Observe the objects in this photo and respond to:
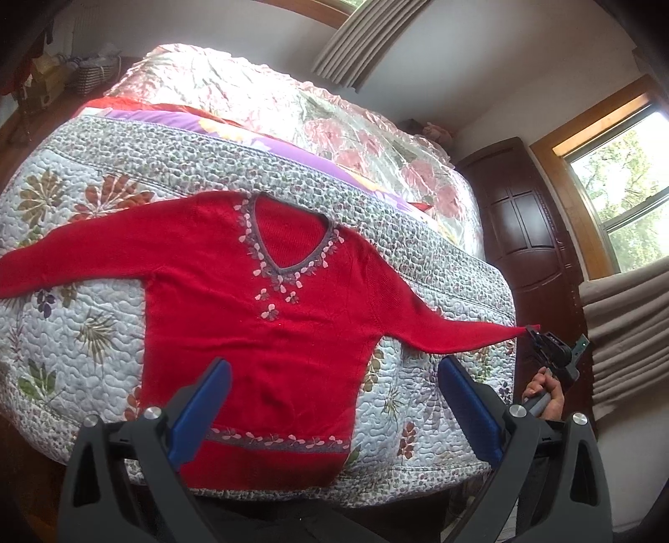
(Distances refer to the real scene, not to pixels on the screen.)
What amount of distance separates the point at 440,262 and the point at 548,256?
75.2cm

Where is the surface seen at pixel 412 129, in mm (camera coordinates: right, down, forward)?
(554, -1103, 1547)

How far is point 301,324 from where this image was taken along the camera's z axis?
0.443m

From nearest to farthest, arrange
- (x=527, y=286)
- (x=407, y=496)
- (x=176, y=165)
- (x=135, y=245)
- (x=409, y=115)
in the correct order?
(x=135, y=245), (x=176, y=165), (x=407, y=496), (x=527, y=286), (x=409, y=115)

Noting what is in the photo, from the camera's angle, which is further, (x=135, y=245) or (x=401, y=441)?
(x=401, y=441)

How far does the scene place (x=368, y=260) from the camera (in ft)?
1.757

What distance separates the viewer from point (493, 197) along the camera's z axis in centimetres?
118.4

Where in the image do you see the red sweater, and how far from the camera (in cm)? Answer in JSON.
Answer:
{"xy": [268, 309], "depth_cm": 42.3}

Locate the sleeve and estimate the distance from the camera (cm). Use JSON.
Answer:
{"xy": [460, 334], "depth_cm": 60.1}

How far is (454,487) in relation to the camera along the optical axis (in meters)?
0.478

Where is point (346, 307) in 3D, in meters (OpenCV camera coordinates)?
(0.023, 0.045, 0.495)

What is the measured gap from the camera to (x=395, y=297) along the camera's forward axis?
56.0 centimetres

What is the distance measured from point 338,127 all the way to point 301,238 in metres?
0.810

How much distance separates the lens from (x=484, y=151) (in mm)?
1269

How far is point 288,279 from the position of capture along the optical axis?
45.6 cm

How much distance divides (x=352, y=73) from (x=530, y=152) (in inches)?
47.66

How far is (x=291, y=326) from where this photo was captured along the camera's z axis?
432 mm

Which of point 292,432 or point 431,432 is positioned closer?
point 292,432

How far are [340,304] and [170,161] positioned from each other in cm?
44.6

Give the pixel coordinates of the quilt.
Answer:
(84, 301)
